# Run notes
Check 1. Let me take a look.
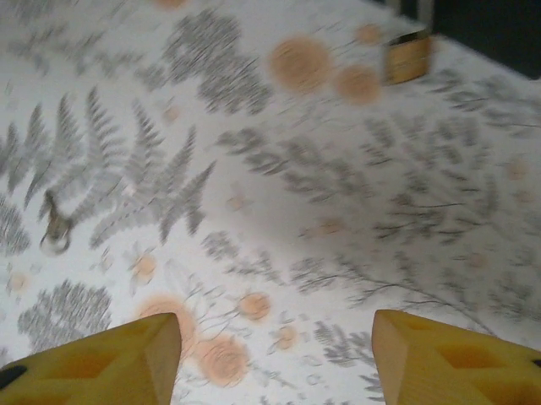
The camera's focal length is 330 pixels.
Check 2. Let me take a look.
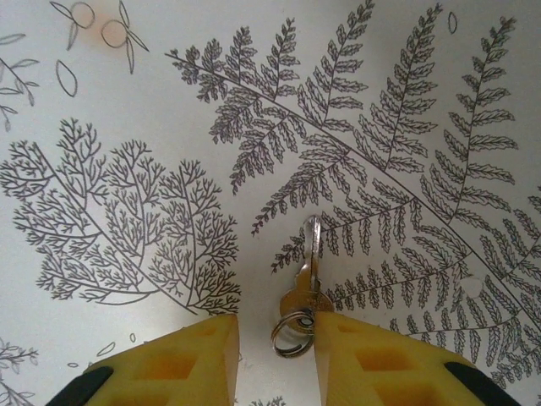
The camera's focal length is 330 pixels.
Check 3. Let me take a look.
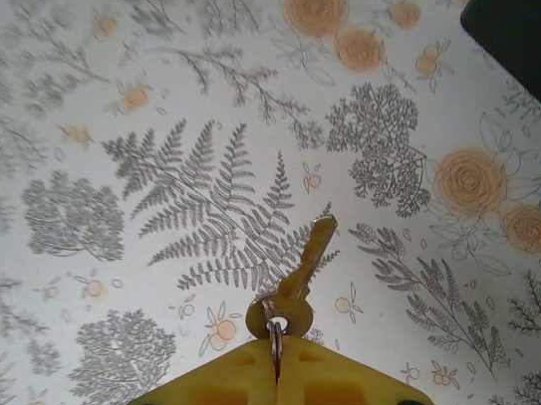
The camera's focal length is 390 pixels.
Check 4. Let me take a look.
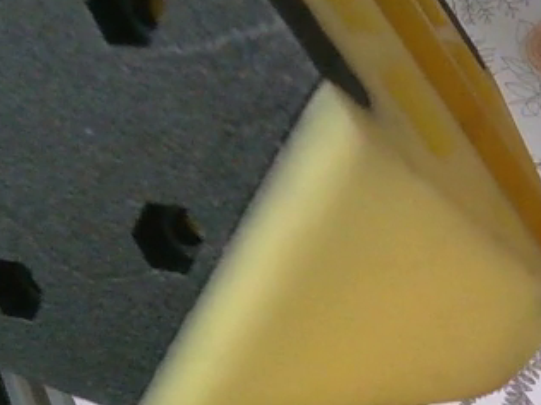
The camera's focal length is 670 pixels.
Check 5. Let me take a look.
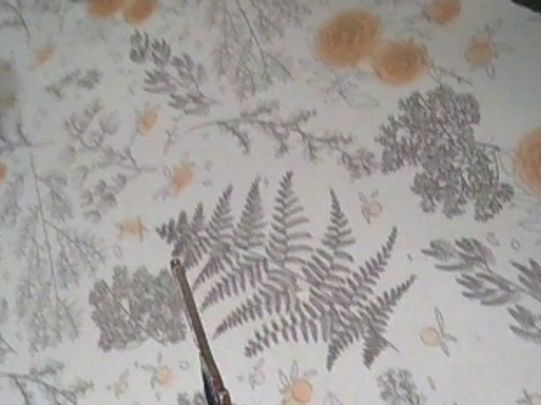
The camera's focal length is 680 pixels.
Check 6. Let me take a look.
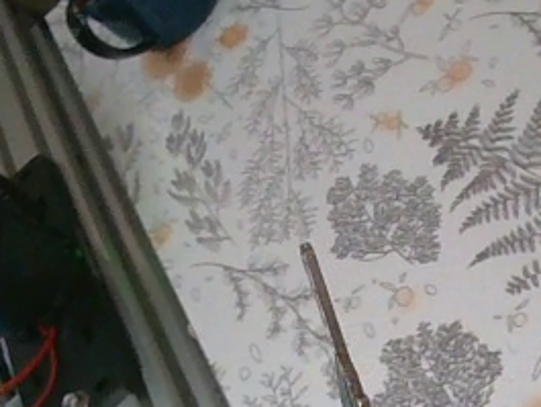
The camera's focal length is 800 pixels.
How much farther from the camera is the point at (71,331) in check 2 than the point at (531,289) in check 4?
3.8cm
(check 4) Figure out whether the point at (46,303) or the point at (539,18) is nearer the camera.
the point at (46,303)
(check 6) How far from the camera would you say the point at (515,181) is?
36.1cm
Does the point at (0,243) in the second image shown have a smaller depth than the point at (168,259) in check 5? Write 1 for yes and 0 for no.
1
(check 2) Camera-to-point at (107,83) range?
8.8cm
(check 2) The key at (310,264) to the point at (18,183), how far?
8.6cm
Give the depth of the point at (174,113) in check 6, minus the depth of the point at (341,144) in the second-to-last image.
13.1cm
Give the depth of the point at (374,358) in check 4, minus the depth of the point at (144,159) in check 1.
-15.7cm
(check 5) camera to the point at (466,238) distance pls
33.3cm
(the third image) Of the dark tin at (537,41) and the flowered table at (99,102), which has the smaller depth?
the dark tin
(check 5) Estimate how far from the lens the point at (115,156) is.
45.3cm
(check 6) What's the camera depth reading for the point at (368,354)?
36.8cm
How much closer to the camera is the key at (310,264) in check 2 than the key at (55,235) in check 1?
11.3cm
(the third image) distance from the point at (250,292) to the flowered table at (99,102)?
15.6cm
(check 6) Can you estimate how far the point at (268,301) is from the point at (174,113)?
16.0cm
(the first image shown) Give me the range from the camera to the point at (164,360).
8.2cm
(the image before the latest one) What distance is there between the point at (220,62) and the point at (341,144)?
11.5cm
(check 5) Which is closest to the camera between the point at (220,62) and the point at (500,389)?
the point at (500,389)
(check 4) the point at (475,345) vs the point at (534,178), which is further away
the point at (534,178)
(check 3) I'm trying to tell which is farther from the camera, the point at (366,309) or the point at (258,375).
the point at (366,309)
